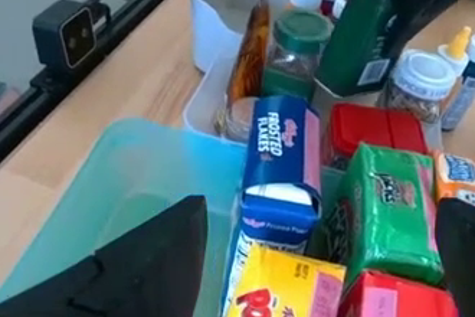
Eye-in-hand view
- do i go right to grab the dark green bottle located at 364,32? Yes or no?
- Yes
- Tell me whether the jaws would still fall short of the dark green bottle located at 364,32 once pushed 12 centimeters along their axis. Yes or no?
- Yes
